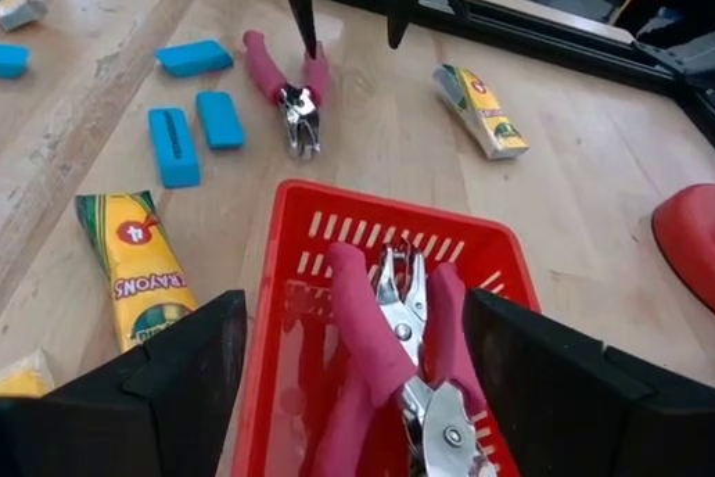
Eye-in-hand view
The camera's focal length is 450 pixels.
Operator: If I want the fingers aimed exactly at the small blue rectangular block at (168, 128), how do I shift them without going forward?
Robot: Left 9.6 cm, then up 1.8 cm
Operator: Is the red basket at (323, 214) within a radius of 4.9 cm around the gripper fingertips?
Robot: Nope
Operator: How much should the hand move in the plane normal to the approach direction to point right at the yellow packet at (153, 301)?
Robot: Left 7.5 cm, then down 3.6 cm
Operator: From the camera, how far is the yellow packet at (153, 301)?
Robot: 18.3 cm
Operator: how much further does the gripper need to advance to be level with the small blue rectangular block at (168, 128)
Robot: 17.5 cm
